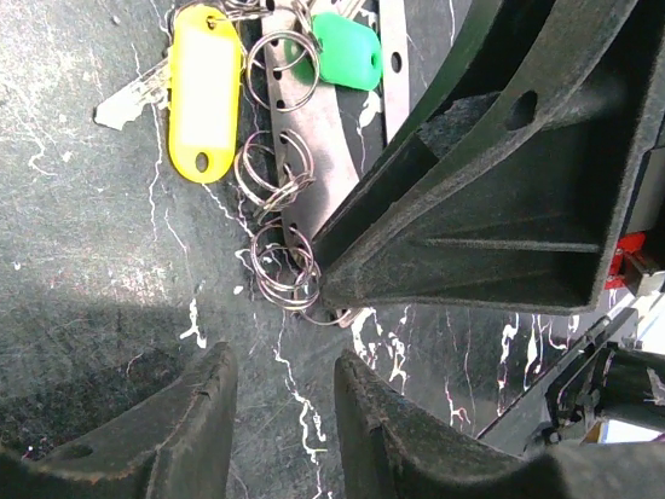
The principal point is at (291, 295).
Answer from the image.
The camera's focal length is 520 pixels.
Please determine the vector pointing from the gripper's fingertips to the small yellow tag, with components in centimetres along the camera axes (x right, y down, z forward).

(-2.2, -8.6, -0.1)

